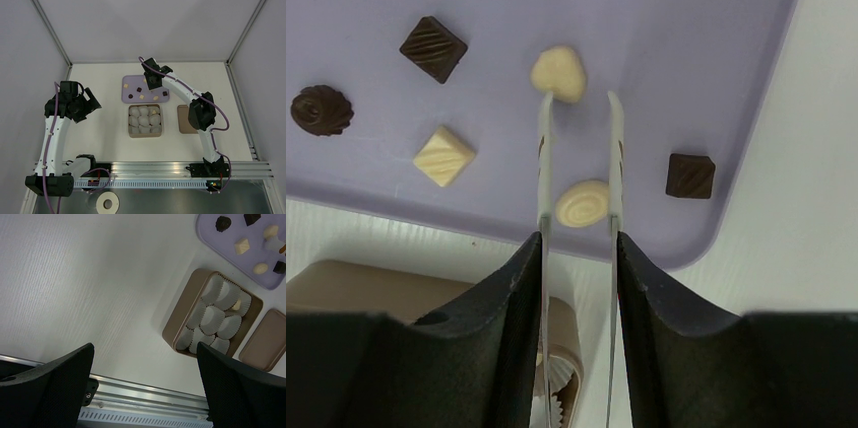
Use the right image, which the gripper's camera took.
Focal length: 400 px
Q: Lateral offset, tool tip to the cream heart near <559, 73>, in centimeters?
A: left: 1.1 cm
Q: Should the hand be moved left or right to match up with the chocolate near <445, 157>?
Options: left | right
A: left
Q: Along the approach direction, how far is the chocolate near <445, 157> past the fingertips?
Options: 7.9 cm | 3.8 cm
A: 7.9 cm
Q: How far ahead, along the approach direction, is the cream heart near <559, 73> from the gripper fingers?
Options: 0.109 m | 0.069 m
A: 0.109 m
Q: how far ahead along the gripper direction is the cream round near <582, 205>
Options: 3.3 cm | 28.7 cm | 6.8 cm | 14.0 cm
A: 6.8 cm
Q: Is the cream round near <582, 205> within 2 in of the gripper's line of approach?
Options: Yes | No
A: No
